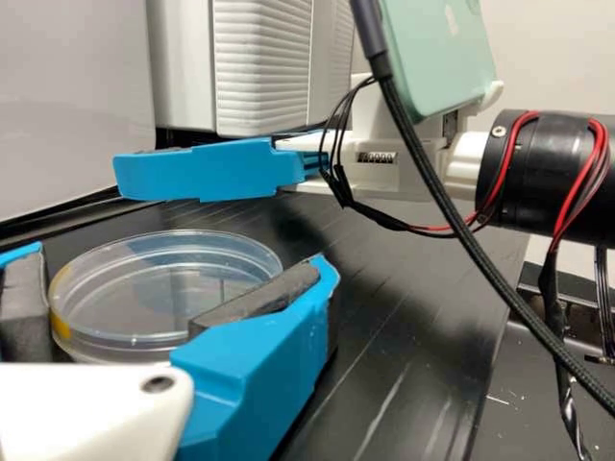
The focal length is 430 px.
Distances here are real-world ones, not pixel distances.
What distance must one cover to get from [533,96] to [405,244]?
21.89 inches

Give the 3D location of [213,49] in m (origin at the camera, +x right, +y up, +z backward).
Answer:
(-0.076, 0.148, -0.364)

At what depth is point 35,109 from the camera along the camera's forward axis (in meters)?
0.273

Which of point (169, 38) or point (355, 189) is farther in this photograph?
point (169, 38)

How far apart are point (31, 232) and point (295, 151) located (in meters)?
0.169

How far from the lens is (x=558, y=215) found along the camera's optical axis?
18.2 cm

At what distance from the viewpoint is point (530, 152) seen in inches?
7.47

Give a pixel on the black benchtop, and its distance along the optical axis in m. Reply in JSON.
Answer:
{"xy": [404, 297], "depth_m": 0.225}

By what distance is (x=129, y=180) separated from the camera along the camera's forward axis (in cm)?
24.3

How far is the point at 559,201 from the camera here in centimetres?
18.5

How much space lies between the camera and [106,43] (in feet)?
1.030

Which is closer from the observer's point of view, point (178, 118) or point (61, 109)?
point (61, 109)

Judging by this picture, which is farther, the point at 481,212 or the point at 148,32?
the point at 148,32

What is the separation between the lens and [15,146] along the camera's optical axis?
10.43 inches

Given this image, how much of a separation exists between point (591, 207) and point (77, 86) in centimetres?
31.1

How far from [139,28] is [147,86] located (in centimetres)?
4.4

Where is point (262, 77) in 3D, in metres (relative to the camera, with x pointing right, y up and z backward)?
(-0.036, 0.131, -0.381)

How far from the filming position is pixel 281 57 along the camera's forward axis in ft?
1.332
